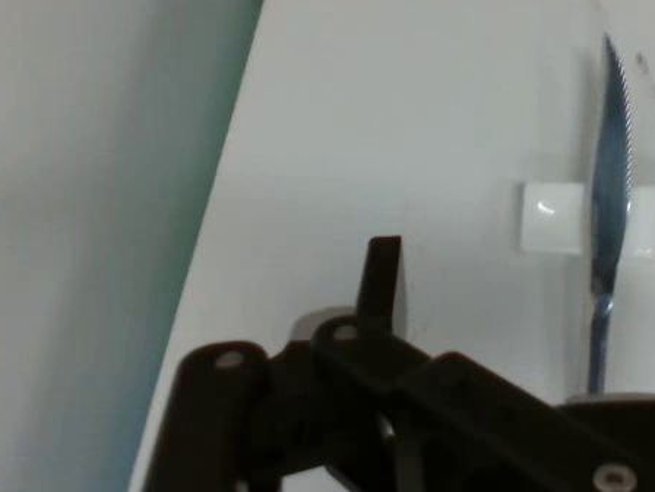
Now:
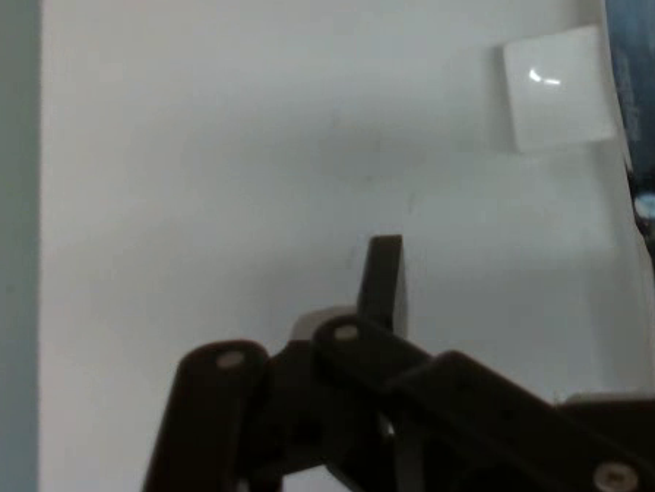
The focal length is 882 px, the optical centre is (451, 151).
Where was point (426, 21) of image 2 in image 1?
[481, 157]
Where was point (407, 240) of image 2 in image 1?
[437, 294]
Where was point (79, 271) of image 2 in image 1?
[218, 268]
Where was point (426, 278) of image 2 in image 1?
[443, 321]
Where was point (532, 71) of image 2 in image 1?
[540, 202]
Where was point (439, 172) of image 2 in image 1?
[467, 254]
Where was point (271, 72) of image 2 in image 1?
[375, 167]
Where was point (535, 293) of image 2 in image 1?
[512, 345]
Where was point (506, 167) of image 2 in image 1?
[511, 260]
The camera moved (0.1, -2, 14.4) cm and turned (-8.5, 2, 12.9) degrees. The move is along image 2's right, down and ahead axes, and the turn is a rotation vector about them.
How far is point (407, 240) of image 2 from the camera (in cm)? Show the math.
Match in image 1: (437, 294)
Lens distortion: small
Corrected for the turn = (437, 294) rotated by (8.5, -2, -12.9) degrees = (424, 166)
Shift in y = 166 − 240 = -74 px
Pixels from centre = 166 − 151 = 15 px
Depth = (focal length × move down − pixels from centre × move ahead) ÷ shift = (882 × (-2) − 15 × 14.4) ÷ (-74) = (-1764 − 216) ÷ (-74) = -1980 ÷ (-74) = 26.8 cm
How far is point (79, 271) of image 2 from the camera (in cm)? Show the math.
Match in image 1: (218, 268)
Lens distortion: small
Corrected for the turn = (218, 268) rotated by (8.5, -2, -12.9) degrees = (206, 190)
Shift in x = 206 − 79 = 127 px
Pixels from centre = 206 − 451 = -245 px
Depth = (focal length × move right − pixels from centre × move ahead) ÷ shift = (882 × 0.1 − (-245) × 14.4) ÷ 127 = (88.2 − (-3528)) ÷ 127 = 3616.2 ÷ 127 = 28.5 cm
